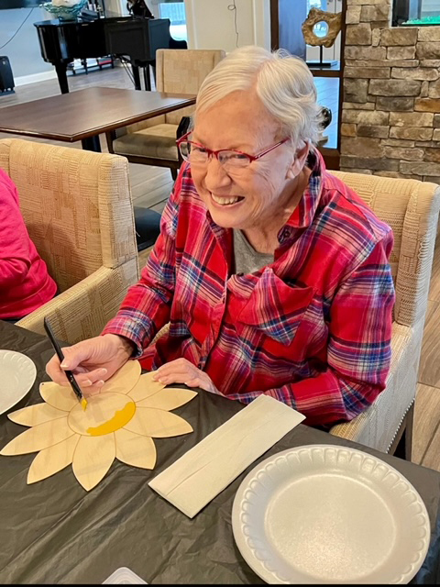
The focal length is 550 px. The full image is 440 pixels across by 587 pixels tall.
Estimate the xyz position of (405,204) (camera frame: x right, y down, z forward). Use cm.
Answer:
(40, -19, 118)

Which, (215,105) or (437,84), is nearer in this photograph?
(215,105)

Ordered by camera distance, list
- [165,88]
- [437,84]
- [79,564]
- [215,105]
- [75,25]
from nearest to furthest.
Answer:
1. [79,564]
2. [215,105]
3. [437,84]
4. [165,88]
5. [75,25]

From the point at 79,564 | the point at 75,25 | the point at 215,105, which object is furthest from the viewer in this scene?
the point at 75,25

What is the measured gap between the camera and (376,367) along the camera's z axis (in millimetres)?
1030

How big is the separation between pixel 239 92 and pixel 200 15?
4.98 m

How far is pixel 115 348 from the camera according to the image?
3.70 ft

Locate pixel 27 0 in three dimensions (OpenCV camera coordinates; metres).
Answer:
(-2.67, -4.08, 7.72)

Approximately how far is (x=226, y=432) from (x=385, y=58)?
295 centimetres

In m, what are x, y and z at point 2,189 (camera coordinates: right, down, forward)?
(-0.59, -0.28, 1.51)

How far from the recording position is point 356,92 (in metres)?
3.36

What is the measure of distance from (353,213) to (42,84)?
883 centimetres

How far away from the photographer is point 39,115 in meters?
2.98

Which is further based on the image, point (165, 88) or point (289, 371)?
point (165, 88)

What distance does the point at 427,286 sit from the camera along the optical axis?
4.12ft

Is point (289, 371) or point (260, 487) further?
point (289, 371)

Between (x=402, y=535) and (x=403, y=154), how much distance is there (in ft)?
9.93

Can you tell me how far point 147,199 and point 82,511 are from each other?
3439mm

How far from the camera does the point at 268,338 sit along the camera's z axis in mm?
1086

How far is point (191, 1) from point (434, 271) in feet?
12.9

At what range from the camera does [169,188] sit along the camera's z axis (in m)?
4.20

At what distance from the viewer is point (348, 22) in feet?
10.5

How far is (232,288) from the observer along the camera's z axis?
1.09 meters
